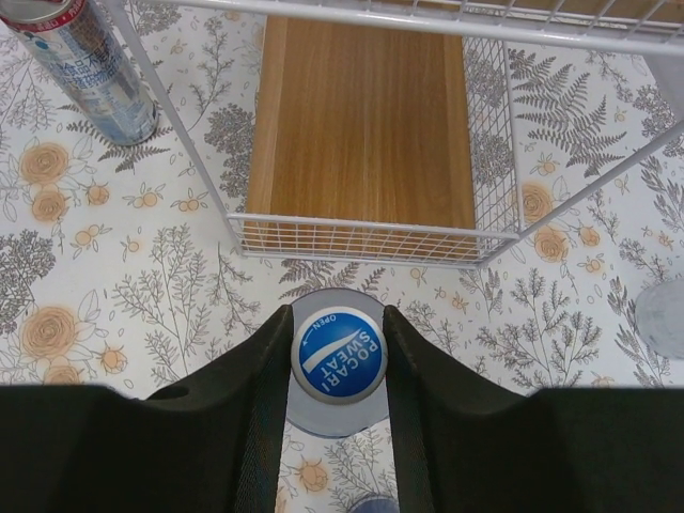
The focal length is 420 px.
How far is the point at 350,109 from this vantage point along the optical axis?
1.230 ft

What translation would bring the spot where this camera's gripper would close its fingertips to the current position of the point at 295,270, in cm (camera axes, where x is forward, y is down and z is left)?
(19.4, -1.1, 3.7)

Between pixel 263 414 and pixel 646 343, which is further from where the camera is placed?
pixel 646 343

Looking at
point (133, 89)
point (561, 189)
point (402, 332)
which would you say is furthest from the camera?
point (561, 189)

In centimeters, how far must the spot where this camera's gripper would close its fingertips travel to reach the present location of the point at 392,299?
19.7

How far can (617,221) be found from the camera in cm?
37.5

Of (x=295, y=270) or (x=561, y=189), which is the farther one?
(x=561, y=189)

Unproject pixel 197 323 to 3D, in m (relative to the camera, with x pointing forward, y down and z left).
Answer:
(0.327, 0.048, 0.113)

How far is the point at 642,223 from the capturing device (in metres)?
0.376

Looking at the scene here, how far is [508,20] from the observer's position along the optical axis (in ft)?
0.378

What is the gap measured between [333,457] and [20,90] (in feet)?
1.371

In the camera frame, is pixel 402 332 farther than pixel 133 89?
No

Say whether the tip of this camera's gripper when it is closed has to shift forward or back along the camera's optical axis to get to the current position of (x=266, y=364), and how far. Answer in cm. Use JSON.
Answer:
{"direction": "back", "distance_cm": 5.5}

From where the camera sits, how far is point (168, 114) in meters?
0.161

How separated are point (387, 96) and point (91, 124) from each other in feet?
0.874

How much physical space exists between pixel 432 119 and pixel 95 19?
265 millimetres

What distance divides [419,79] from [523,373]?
0.274 m

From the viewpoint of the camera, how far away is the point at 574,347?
34.0 centimetres

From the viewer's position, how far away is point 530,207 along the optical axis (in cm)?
37.3

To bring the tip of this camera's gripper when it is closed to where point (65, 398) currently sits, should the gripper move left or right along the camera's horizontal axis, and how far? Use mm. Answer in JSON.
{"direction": "left", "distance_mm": 21}

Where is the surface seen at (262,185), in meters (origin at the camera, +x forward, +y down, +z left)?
(0.348, -0.063, 0.066)

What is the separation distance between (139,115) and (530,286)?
0.354 metres

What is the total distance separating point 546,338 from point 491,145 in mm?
179

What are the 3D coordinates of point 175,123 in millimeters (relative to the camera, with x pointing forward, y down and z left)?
(167, -55, 67)

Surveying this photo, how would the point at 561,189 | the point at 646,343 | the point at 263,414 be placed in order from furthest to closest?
the point at 561,189
the point at 646,343
the point at 263,414

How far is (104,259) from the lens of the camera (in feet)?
1.103

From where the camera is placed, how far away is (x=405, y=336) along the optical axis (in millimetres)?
112
